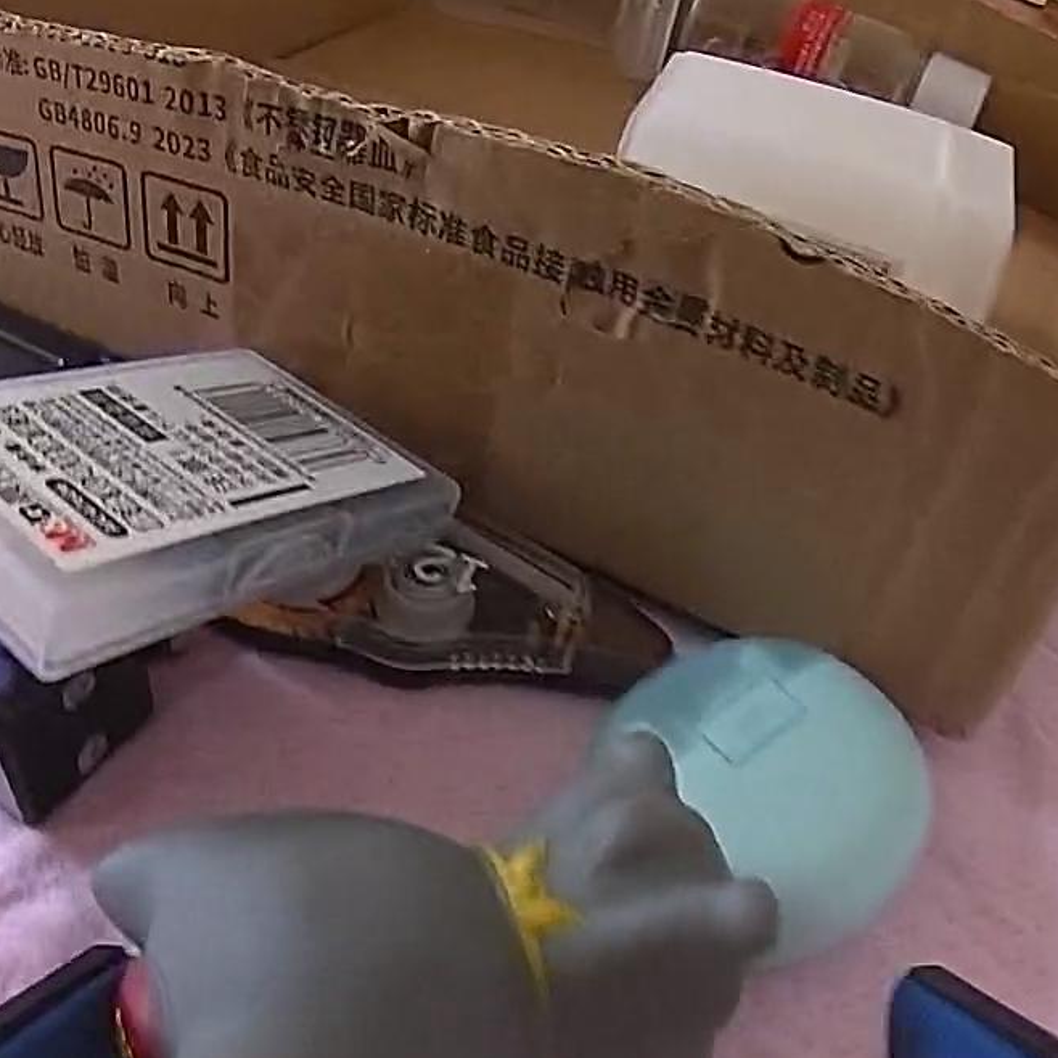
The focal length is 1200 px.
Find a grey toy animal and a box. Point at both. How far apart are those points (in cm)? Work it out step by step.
Grey toy animal: at (359, 991), depth ≈ 10.8 cm
Box: at (198, 127), depth ≈ 18.3 cm
Gap across the image ≈ 13.0 cm
Depth gap = 18.3 − 10.8 = 7.5 cm
Total distance = √(gap across the image² + depth gap²) = √(13.0² + 7.5²) = 15.0 cm
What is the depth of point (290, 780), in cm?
18.5
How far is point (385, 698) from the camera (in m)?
0.199
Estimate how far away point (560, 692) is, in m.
0.204
